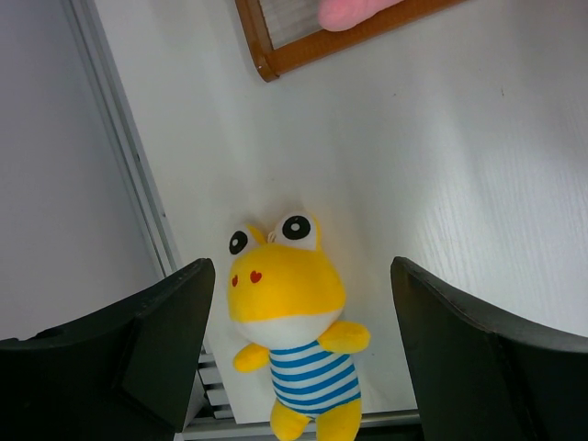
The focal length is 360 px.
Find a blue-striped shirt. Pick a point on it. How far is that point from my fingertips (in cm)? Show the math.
Where the fingertips would meet: pixel (301, 267), depth ~ 14.9 cm
Blue-striped shirt: pixel (315, 380), depth ~ 30.2 cm
Ahead = object depth - fingertip depth = 30.2 - 14.9 = 15.3 cm
Right of the fingertips ~ 1.3 cm
Down from the fingertips ~ 11.6 cm
Total distance = sqrt(ahead**2 + right**2 + down**2) = sqrt(15.3**2 + 1.3**2 + 11.6**2) = 19.2 cm
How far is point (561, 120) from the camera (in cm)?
28.2
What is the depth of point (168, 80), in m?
0.37
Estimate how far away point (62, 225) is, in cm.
36.9
